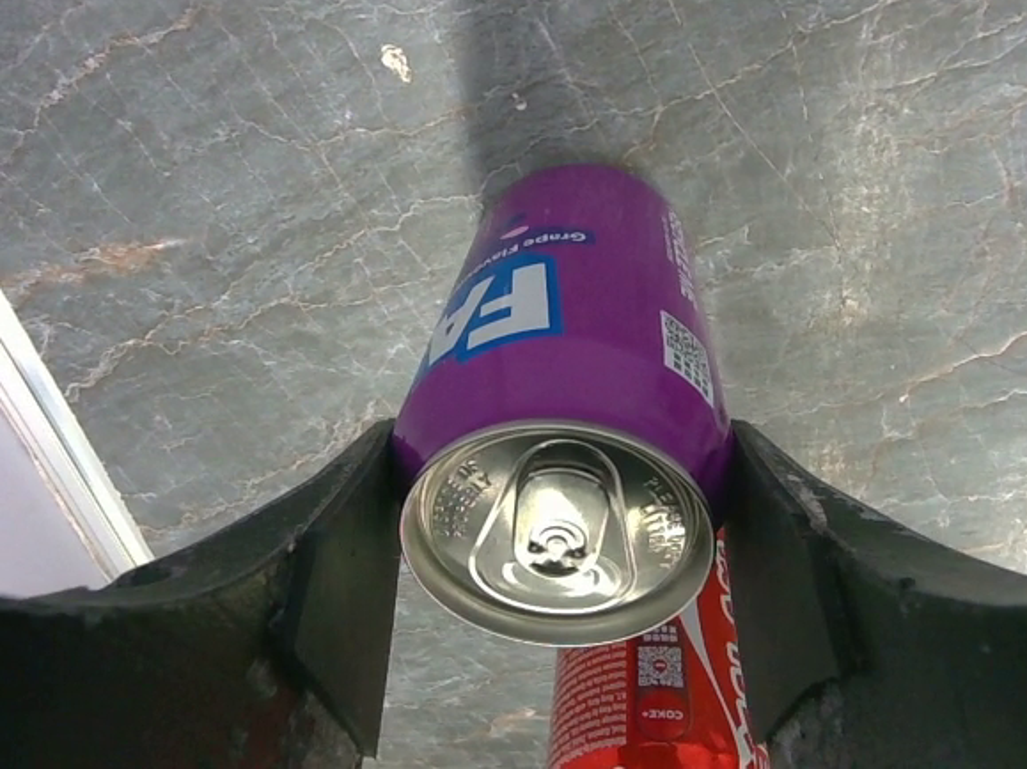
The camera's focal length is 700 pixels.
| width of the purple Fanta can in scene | 2.3 inches. |
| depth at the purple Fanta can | 4.4 inches. |
